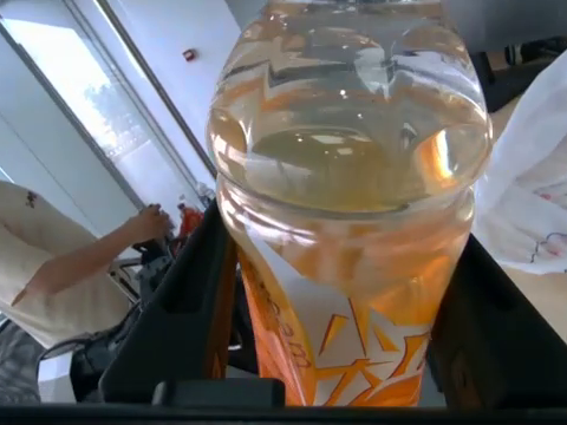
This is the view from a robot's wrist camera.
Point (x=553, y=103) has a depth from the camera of 50.9 cm.
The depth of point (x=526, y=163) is 51.2 cm.
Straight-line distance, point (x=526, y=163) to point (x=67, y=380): 70.8 cm.
